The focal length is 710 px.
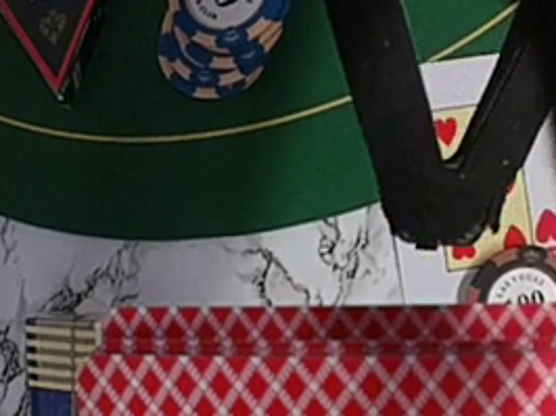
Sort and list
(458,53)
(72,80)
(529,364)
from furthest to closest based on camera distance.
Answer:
(72,80), (458,53), (529,364)

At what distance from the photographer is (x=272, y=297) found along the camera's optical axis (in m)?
0.250

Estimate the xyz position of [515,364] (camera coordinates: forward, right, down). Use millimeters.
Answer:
(64, 23, 15)

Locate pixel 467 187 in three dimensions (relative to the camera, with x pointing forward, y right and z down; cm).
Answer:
(11.8, 3.3, -0.4)

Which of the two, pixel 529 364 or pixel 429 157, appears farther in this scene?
pixel 429 157

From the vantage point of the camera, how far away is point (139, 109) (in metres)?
0.257

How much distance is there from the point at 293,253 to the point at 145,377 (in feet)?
0.581

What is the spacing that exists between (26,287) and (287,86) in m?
0.129

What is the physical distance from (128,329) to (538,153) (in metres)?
0.187

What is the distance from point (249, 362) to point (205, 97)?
0.186 metres

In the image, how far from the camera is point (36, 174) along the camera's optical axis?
265 mm

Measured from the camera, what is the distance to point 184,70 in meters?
0.242

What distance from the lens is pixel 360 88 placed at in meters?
0.116

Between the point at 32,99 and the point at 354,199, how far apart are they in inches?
5.18

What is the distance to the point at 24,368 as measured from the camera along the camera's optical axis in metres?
0.271

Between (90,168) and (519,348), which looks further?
(90,168)

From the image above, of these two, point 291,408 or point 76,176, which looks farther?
point 76,176

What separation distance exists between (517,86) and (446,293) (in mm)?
135

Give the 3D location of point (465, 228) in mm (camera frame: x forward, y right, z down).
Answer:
(120, 33, 4)

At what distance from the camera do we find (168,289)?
10.15 inches

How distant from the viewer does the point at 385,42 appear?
0.114m

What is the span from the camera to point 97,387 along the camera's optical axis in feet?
0.241

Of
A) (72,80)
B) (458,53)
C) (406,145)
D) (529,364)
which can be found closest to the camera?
(529,364)
